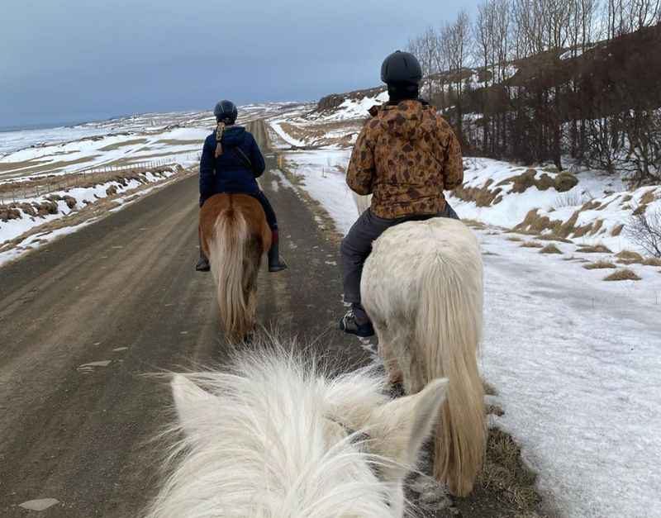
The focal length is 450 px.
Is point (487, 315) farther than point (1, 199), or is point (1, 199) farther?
point (1, 199)

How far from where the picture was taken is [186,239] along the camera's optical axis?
1036 cm

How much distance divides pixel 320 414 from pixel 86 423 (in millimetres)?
3141

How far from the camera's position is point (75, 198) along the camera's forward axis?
56.6ft

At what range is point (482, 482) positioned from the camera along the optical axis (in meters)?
2.60

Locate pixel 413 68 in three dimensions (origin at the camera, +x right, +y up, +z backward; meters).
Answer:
(0.59, 1.35, -3.18)

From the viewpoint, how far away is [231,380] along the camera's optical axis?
1325 mm

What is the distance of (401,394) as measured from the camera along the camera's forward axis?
3.48 metres

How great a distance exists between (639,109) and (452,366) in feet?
64.6

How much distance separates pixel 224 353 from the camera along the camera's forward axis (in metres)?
4.62

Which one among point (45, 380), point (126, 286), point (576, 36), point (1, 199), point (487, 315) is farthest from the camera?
point (576, 36)

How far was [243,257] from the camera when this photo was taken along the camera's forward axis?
4.86 metres

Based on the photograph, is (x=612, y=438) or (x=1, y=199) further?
(x=1, y=199)

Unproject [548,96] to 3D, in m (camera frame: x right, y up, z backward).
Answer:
(11.37, 8.50, -23.47)

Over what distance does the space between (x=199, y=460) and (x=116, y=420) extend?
293 cm

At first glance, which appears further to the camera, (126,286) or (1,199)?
(1,199)

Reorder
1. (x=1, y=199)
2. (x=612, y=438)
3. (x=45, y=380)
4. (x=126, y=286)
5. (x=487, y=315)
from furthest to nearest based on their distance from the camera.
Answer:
(x=1, y=199) → (x=126, y=286) → (x=487, y=315) → (x=45, y=380) → (x=612, y=438)

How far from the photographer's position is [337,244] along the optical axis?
9219 millimetres

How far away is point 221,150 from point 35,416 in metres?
3.05

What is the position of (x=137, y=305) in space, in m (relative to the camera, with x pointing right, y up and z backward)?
(-2.63, -0.63, -6.12)

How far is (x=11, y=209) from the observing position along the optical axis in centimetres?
1379

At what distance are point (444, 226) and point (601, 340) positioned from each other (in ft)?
9.19

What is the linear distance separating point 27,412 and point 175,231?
7970 mm
